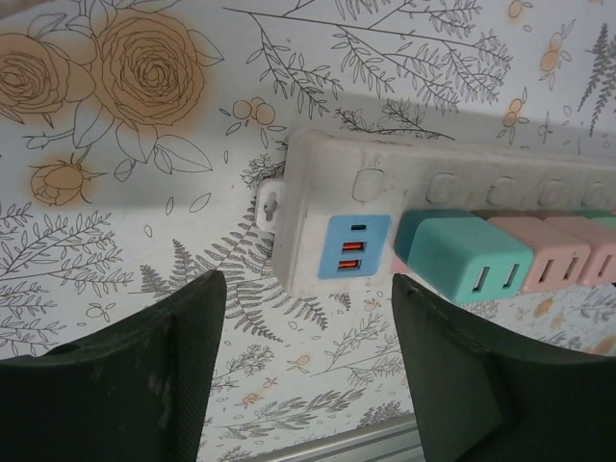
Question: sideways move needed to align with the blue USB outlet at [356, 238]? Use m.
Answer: Right by 0.02 m

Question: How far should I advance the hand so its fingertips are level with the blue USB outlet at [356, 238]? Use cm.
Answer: Approximately 3 cm

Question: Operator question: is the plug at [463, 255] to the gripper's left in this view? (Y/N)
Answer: N

